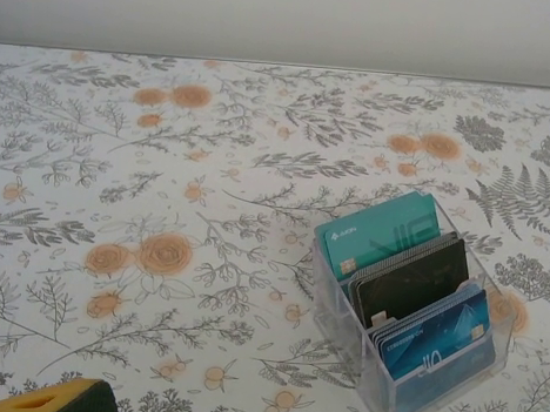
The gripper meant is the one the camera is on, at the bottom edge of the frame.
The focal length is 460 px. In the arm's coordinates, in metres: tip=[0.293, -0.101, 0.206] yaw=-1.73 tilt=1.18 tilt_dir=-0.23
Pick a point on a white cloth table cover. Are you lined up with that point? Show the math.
White cloth table cover: pixel (193, 122)
Going straight down, the gripper lands: below the picture
Offset right in the picture ≈ -0.109 m
Offset up in the picture ≈ 0.343 m
Picture right, in the arm's axes = (cos(yaw), sin(yaw)) = (cos(-1.73), sin(-1.73)) = (-0.159, -0.987)
Picture up, in the arm's axes = (-sin(yaw), cos(yaw)) = (0.987, -0.159)
Move = offset right * picture right + offset up * picture up = -0.109 * (-0.159, -0.987) + 0.343 * (0.987, -0.159) = (0.356, 0.053) m
Goal = tip + move = (0.293, -0.101) + (0.356, 0.053) = (0.649, -0.048) m
Distance to move = sqrt(0.356^2 + 0.053^2) = 0.360 m
Lined up (within 0.02 m)? 0.360 >= 0.02, so no
